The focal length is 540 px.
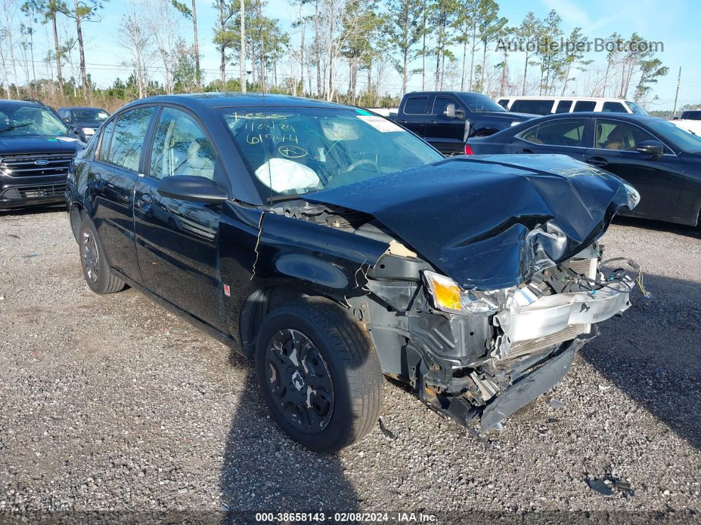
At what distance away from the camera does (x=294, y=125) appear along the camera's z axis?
3.44 m

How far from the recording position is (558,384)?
343 centimetres

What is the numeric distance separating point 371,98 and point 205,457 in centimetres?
3731

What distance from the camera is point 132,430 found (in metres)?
2.95

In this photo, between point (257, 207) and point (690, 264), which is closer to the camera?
point (257, 207)

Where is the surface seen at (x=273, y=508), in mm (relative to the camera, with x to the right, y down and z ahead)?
(-340, 1090, 2371)

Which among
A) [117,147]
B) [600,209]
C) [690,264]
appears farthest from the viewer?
[690,264]

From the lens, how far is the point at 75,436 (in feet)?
9.53

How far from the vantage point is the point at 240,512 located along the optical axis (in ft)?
7.71

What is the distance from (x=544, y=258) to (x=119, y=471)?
7.49 feet

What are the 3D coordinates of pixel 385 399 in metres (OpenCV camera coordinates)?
(0.22, 0.84, 3.27)

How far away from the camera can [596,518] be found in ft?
7.55

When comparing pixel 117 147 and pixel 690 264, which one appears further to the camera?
pixel 690 264

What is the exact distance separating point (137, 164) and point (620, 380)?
362cm

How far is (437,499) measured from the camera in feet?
7.98

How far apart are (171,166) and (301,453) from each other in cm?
201

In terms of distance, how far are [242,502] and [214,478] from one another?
24cm

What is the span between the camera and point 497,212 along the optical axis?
2.41 m

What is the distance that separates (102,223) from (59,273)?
176 cm

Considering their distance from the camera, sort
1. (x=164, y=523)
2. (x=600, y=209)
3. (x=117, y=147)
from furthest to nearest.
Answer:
(x=117, y=147)
(x=600, y=209)
(x=164, y=523)

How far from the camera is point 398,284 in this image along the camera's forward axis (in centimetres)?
235

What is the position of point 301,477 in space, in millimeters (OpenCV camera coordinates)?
(-233, 1033, 2570)

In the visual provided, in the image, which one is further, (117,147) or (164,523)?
(117,147)
